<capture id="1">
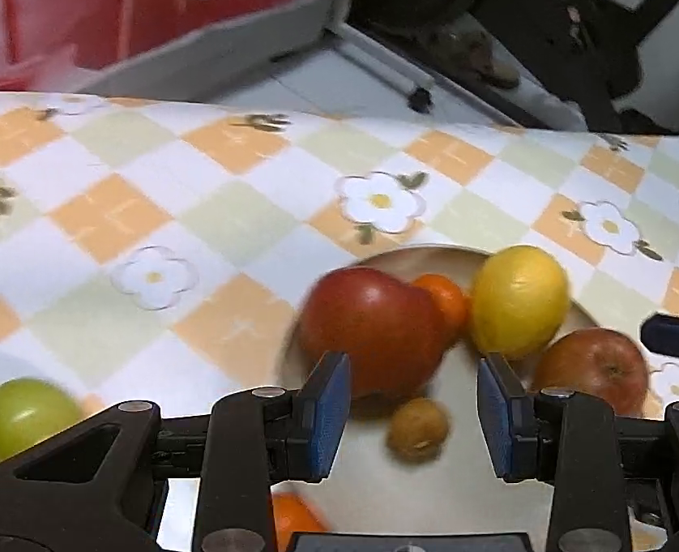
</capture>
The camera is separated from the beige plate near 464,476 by 28 cm.
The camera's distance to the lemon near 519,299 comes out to 29 cm.
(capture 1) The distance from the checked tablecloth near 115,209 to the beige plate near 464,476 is 24 cm.
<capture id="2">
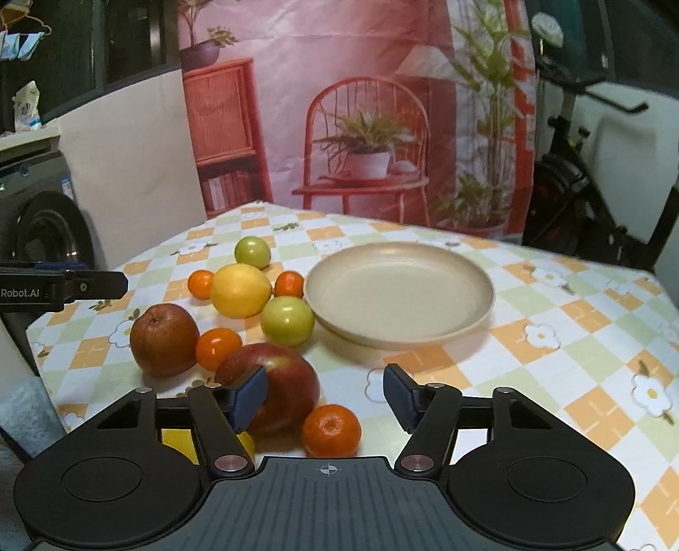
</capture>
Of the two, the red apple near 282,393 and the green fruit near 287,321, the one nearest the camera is the red apple.
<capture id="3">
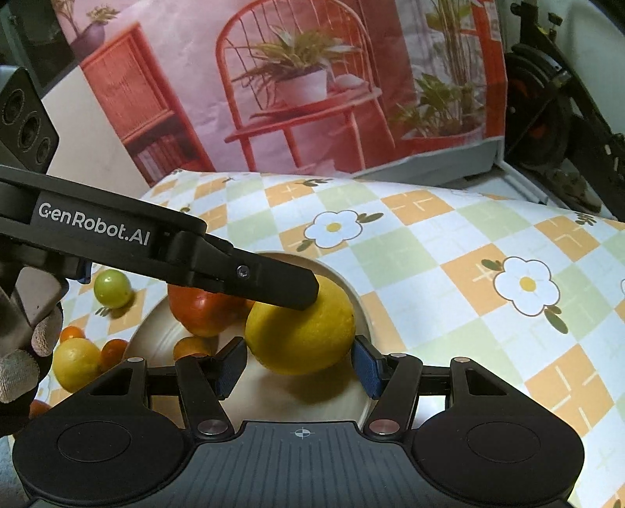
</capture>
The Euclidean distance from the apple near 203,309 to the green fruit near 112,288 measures 17 cm.
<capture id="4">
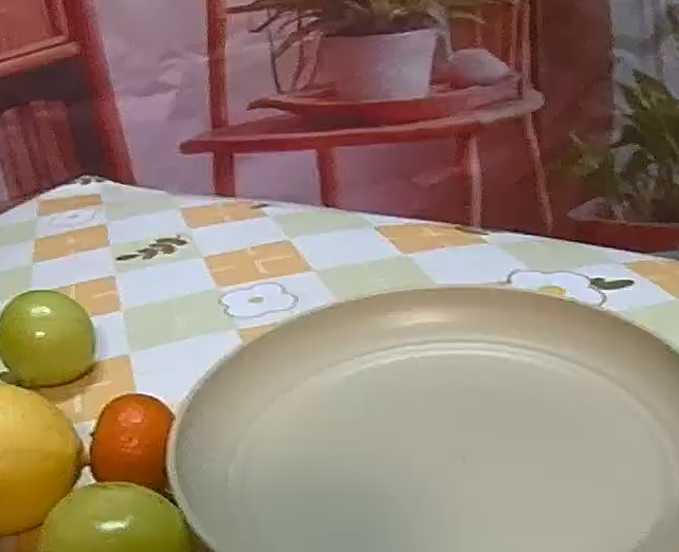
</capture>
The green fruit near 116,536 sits 21 cm from the camera.
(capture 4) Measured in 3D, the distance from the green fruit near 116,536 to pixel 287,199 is 79 cm.
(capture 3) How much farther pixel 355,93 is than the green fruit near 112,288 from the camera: 42 cm.
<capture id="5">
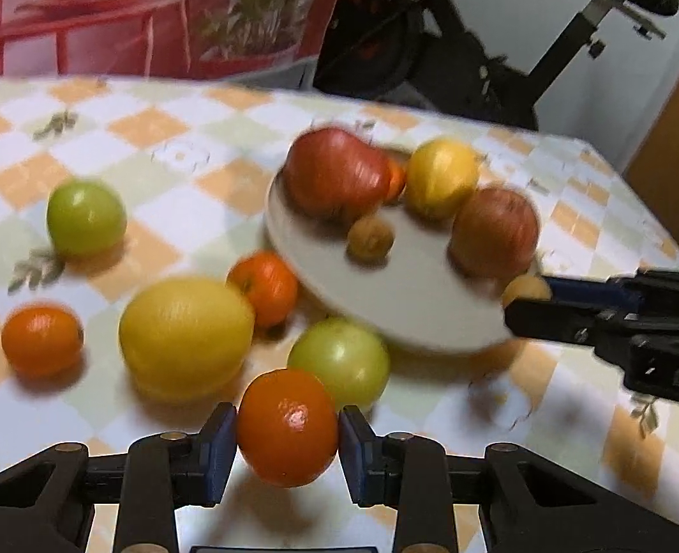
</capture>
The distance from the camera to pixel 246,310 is 21 cm.
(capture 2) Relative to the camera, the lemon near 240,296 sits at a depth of 30 cm.
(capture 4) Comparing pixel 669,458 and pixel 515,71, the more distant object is pixel 515,71.
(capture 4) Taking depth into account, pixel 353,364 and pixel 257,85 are 65 cm apart.
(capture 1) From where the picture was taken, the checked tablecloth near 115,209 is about 34 cm away.
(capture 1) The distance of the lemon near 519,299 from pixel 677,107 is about 129 cm.
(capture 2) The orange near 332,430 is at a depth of 18 cm.
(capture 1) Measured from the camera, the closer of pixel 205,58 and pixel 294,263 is pixel 294,263.
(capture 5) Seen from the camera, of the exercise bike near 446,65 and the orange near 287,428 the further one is the exercise bike.
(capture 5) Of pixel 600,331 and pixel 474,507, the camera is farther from pixel 474,507.
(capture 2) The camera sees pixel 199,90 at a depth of 71 cm.
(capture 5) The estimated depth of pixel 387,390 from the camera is 25 cm.
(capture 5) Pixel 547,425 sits 26 cm from the camera.
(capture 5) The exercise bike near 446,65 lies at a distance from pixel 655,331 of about 126 cm.
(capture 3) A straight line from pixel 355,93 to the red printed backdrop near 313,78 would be 13 cm long.
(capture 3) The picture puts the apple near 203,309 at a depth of 19 cm.
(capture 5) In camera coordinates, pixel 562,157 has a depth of 55 cm.
